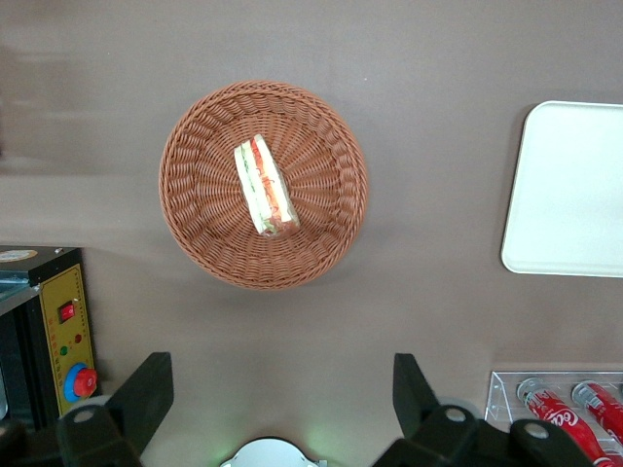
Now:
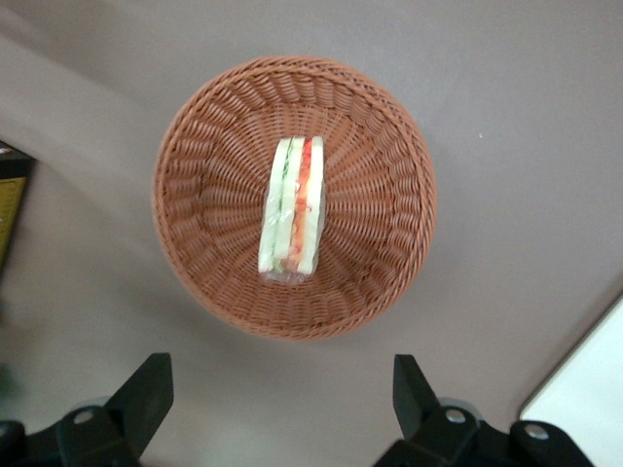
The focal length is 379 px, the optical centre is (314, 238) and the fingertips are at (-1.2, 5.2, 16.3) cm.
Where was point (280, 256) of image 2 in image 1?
[267, 217]
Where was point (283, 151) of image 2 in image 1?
[239, 155]
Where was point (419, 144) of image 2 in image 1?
[322, 105]
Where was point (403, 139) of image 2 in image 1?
[311, 107]
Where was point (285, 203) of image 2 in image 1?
[255, 185]
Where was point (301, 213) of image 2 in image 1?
[268, 186]
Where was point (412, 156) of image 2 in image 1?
[322, 115]
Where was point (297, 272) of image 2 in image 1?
[283, 223]
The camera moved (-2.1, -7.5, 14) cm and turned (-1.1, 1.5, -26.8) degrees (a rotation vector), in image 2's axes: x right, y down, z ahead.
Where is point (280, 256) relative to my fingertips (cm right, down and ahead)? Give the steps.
Match in image 1: (267, 217)
Lens distortion: small
With the camera's turn undone = (267, 217) rotated by (1.1, -1.5, 26.8) degrees = (273, 189)
Shift in y = 189 − 256 = -67 px
Pixels from centre = 189 − 238 = -49 px
Depth = (focal length × move down − pixels from centre × move ahead) ÷ shift = (379 × (-7.5) − (-49) × 14) ÷ (-67) = (-2842.5 − (-686)) ÷ (-67) = -2156.5 ÷ (-67) = 32.2 cm
Right of the camera = (x − centre x) × depth ÷ focal length = (280 − 314) × 32.2 ÷ 379 = -2.9 cm
Down from the camera = (y − centre y) × depth ÷ focal length = (256 − 238) × 32.2 ÷ 379 = 1.5 cm
From the fingertips = (right, down, depth) − fingertips = (-2.9, 1.5, 32.2) − (-1.2, 5.2, 16.3) = (-1.7, -3.7, 15.9) cm
Between the fingers? no
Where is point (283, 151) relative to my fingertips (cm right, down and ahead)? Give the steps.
Match in image 1: (239, 155)
Lens distortion: small
With the camera's turn undone = (239, 155) rotated by (1.1, -1.5, 26.8) degrees = (276, 120)
Shift in y = 120 − 151 = -31 px
Pixels from centre = 120 − 238 = -118 px
Depth = (focal length × move down − pixels from centre × move ahead) ÷ shift = (379 × (-7.5) − (-118) × 14) ÷ (-31) = (-2842.5 − (-1652)) ÷ (-31) = -1190.5 ÷ (-31) = 38.4 cm
Right of the camera = (x − centre x) × depth ÷ focal length = (283 − 314) × 38.4 ÷ 379 = -3.1 cm
Down from the camera = (y − centre y) × depth ÷ focal length = (151 − 238) × 38.4 ÷ 379 = -8.8 cm
From the fingertips = (right, down, depth) − fingertips = (-3.1, -8.8, 38.4) − (-1.2, 5.2, 16.3) = (-1.9, -14.0, 22.1) cm
Between the fingers? no
